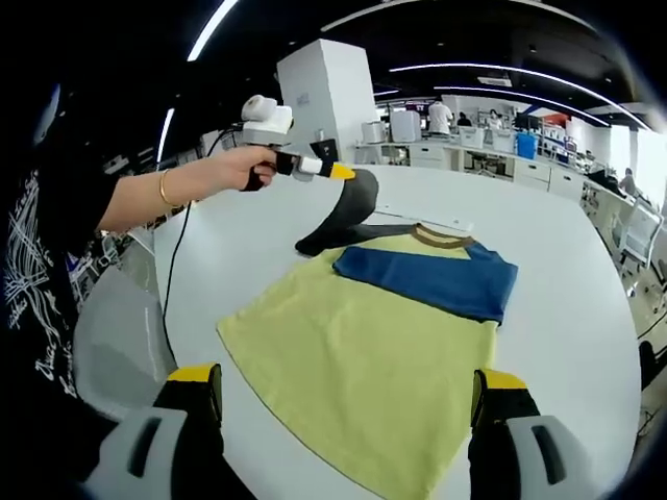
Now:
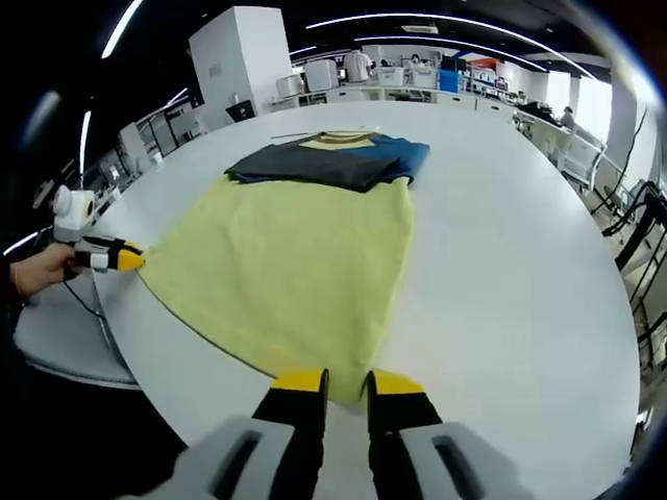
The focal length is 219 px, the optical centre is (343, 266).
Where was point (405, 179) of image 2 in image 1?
[495, 324]
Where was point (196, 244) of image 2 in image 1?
[291, 337]
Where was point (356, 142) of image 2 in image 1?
[452, 249]
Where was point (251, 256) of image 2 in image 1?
[352, 379]
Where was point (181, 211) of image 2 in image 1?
[270, 279]
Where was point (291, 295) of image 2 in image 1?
[385, 428]
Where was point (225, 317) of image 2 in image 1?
[324, 430]
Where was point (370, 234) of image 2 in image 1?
[456, 384]
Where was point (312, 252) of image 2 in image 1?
[407, 392]
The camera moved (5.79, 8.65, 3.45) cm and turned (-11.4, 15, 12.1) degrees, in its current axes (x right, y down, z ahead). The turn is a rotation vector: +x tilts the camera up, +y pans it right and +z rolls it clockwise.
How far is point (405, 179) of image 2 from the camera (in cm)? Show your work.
Match in image 1: (495, 324)
Lens distortion: too large to triangulate
Depth by eye: about 23.7 cm
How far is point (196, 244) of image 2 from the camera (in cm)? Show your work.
Match in image 1: (291, 337)
Lens distortion: too large to triangulate
Depth by eye: about 22.3 cm
